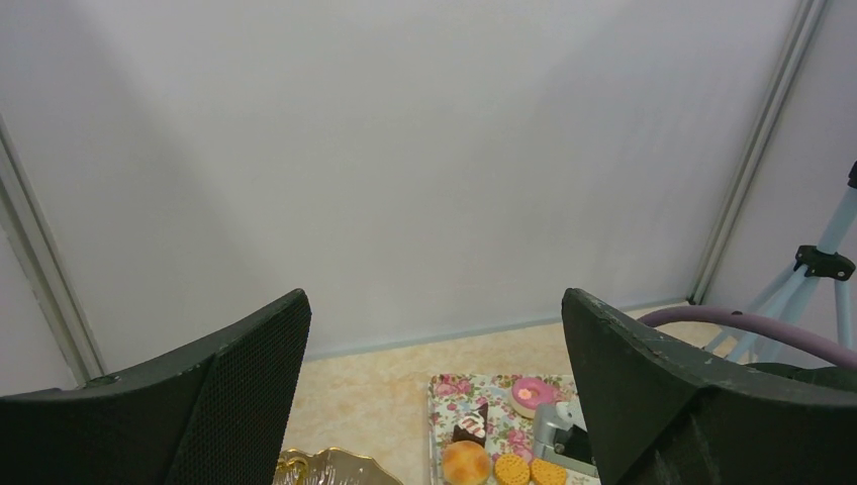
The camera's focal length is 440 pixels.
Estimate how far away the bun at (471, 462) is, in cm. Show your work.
Real span: about 6.1 cm
Endpoints: (443, 462), (489, 462)
Span in the image = 489 - 443 = 46 px
Distance = focal length * real span / span in the image = 440 * 6.1 / 46 = 58.3 cm
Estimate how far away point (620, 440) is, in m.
0.10
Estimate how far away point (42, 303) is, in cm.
59.0
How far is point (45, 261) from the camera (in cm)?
58.0
